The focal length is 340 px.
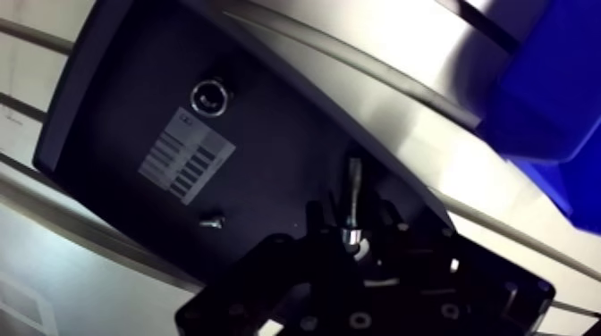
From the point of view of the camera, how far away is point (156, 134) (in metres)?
0.17

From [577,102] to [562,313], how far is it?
32.5 cm

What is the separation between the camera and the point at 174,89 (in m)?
0.16

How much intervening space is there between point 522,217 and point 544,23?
13.6 centimetres

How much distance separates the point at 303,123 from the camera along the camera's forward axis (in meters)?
0.17

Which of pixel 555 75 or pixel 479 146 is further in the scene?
pixel 479 146

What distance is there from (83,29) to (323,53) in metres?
0.11

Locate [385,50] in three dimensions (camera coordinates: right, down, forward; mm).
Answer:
(47, -58, 153)

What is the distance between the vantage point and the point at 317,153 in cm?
17.6

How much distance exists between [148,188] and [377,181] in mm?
131

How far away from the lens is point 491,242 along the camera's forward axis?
214 mm

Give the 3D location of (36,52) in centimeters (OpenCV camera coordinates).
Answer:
(-14.8, -7.0, 15.3)

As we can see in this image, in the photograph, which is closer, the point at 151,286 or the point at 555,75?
the point at 555,75

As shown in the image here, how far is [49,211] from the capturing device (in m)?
0.21

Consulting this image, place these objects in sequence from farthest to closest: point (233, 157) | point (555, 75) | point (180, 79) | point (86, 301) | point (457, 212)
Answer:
point (86, 301) → point (457, 212) → point (233, 157) → point (180, 79) → point (555, 75)

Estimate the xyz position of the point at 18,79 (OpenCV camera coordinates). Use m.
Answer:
(-0.169, -0.057, 0.161)

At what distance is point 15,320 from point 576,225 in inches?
21.37

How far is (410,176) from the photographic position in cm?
17.3

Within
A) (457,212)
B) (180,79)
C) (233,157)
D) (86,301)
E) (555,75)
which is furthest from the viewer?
(86,301)

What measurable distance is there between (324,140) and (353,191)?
0.03 metres

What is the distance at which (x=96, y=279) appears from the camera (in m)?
0.23

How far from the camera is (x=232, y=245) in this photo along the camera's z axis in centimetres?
20.8

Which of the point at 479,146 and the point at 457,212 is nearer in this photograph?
the point at 479,146
